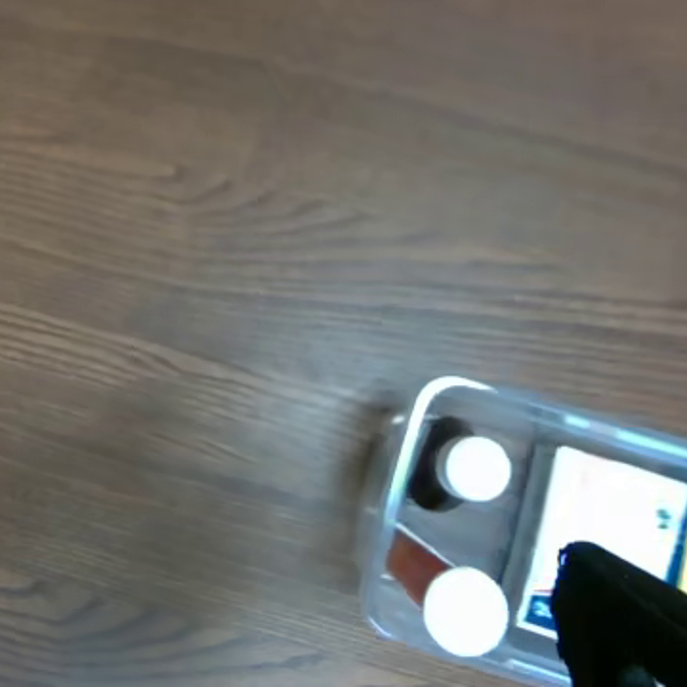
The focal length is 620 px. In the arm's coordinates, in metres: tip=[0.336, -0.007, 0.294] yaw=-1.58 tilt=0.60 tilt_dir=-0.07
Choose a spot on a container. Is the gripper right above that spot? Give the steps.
Container: at (472, 544)
Where the gripper would land: (235, 464)
Gap right in the image ≈ 0.151 m
Gap up in the image ≈ -0.050 m
Image right, in the arm's axes = (cos(yaw), sin(yaw)) = (cos(-1.58), sin(-1.58)) = (-0.009, -1.000)
Image up, in the arm's axes = (-sin(yaw), cos(yaw)) = (1.000, -0.009)
Move = gap right · image right + gap up · image up = 0.151 · (-0.009, -1.000) + (-0.050) · (1.000, -0.009) = (-0.051, -0.151) m
Target = tip + move = (0.336, -0.007) + (-0.051, -0.151) = (0.285, -0.158) m
Length of the move = √((-0.051)² + (-0.151)²) = 0.159 m
Lined up (within 0.02 m)? 0.159 ≥ 0.02, so no
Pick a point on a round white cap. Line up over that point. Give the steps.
Round white cap: at (464, 600)
Where the gripper would land: (235, 464)
Gap right in the image ≈ 0.093 m
Gap up in the image ≈ -0.047 m
Image right, in the arm's axes = (cos(yaw), sin(yaw)) = (cos(-1.58), sin(-1.58)) = (-0.009, -1.000)
Image up, in the arm's axes = (-sin(yaw), cos(yaw)) = (1.000, -0.009)
Move = gap right · image right + gap up · image up = 0.093 · (-0.009, -1.000) + (-0.047) · (1.000, -0.009) = (-0.048, -0.093) m
Target = tip + move = (0.336, -0.007) + (-0.048, -0.093) = (0.288, -0.100) m
Length of the move = √((-0.048)² + (-0.093)²) = 0.105 m
Lined up before moving (within 0.02 m)? 0.105 ≥ 0.02, so no
